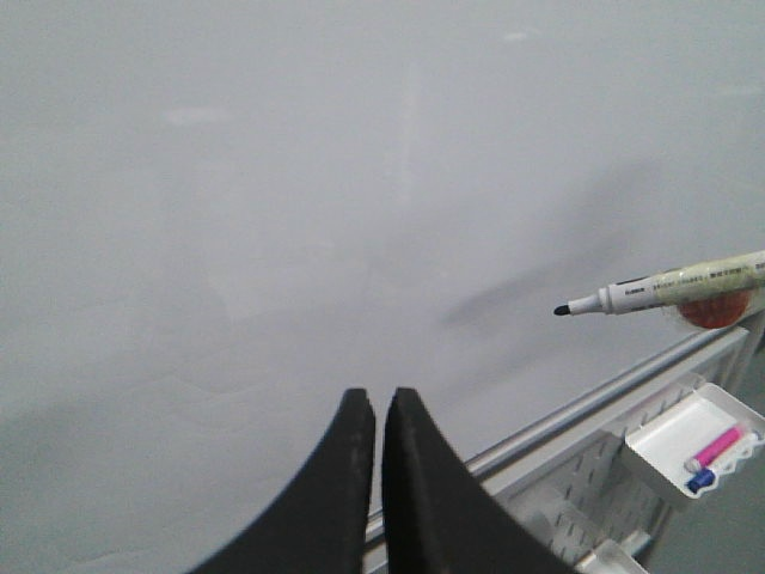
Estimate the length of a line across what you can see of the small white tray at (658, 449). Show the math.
Real size: about 9.7 cm
Opposite edges: (672, 408), (721, 482)
Size in the image = sqrt((721 - 672)^2 + (482 - 408)^2) = 89 px
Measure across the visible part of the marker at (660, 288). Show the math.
Real size: about 1.4 cm
Opposite edges: (657, 274), (664, 305)
Size in the image = sqrt((664 - 657)^2 + (305 - 274)^2) = 32 px
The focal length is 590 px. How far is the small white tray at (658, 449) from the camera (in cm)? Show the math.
Depth = focal length * real size / size in the image = 590 * 9.7 / 89 = 64.3 cm
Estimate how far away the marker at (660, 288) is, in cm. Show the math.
Depth = focal length * real size / size in the image = 590 * 1.4 / 32 = 25.8 cm
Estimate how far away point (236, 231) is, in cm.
22.1
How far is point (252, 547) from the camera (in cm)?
6.5
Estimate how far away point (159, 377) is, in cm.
23.1
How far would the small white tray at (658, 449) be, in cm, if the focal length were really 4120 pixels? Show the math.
Depth = focal length * real size / size in the image = 4120 * 9.7 / 89 = 449.0 cm
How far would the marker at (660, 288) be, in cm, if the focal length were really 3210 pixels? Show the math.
Depth = focal length * real size / size in the image = 3210 * 1.4 / 32 = 140.4 cm
